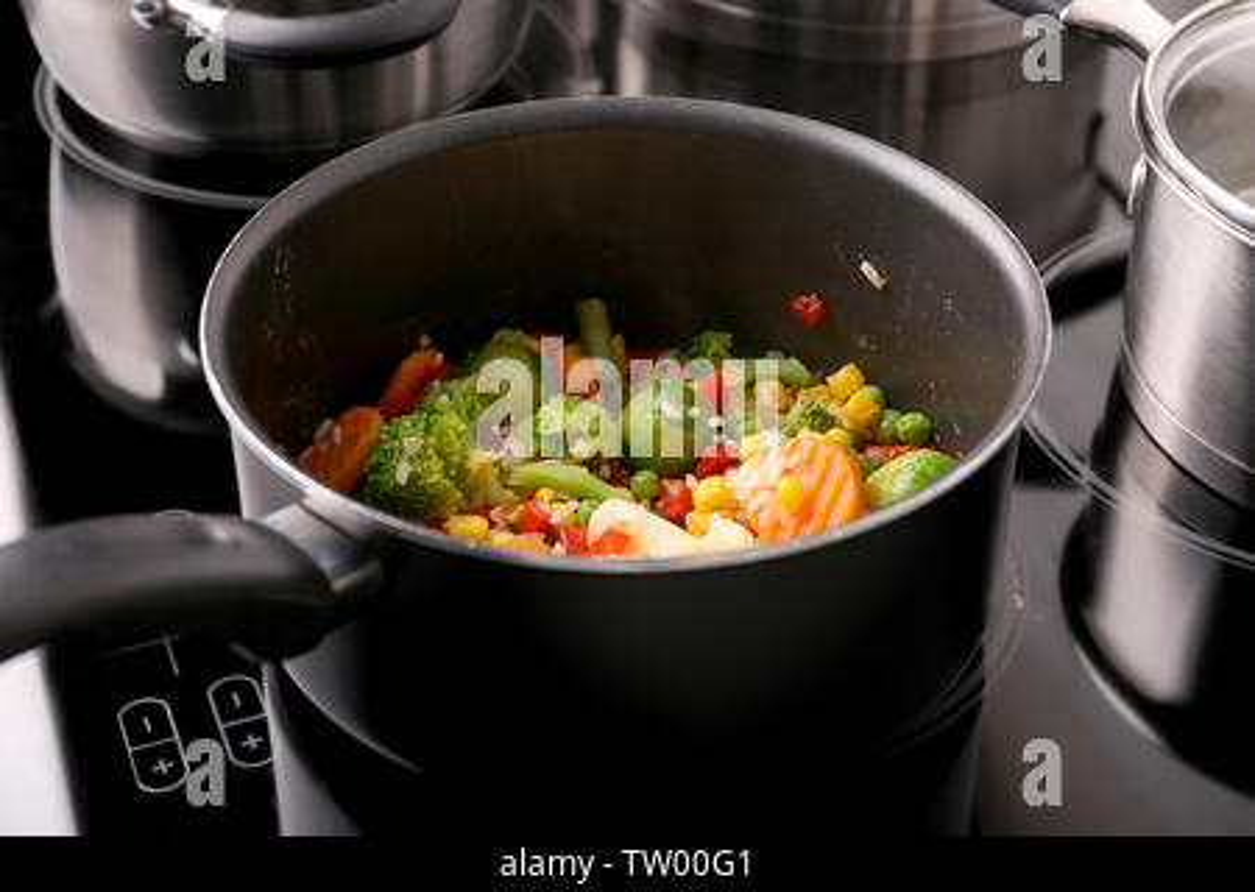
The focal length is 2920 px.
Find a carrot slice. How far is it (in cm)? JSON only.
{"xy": [815, 483], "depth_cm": 60.6}
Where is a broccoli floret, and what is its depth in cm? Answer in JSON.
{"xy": [433, 458], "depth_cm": 61.1}
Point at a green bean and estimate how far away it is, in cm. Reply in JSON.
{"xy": [567, 480], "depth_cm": 62.1}
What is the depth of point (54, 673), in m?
0.601
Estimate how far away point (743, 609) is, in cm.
53.2
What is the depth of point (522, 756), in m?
0.556
